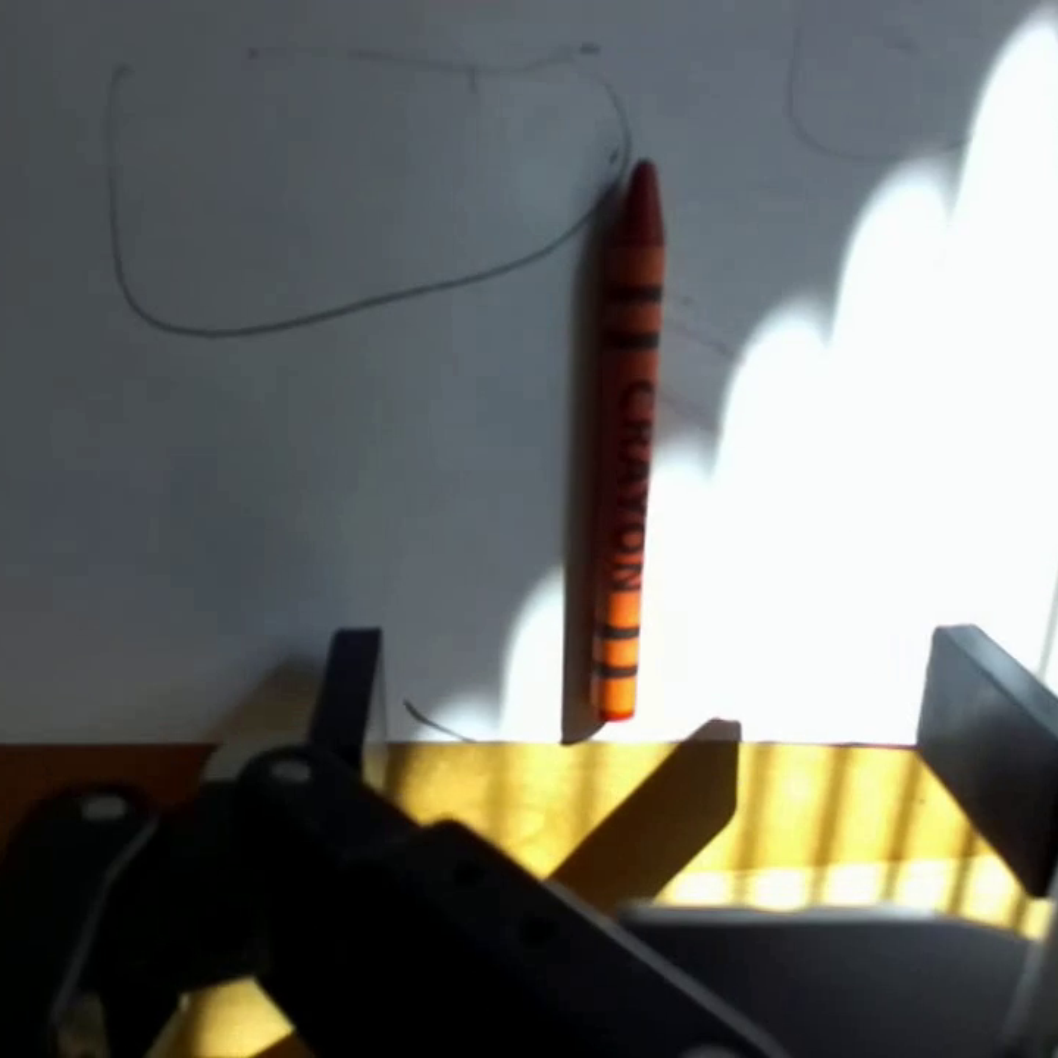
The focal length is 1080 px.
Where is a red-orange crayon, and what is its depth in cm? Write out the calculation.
Pixel: (631, 426)
Opposite edges: (605, 720), (642, 162)
Size in pixels = sqrt((642 - 605)^2 + (720 - 162)^2) = 559 px
Physical size: about 8.3 cm
Distance = focal length * physical size / size in pixels = 1080 * 8.3 / 559 = 16.0 cm
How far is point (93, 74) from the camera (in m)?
0.134
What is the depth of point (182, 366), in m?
0.146
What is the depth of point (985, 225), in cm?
16.4
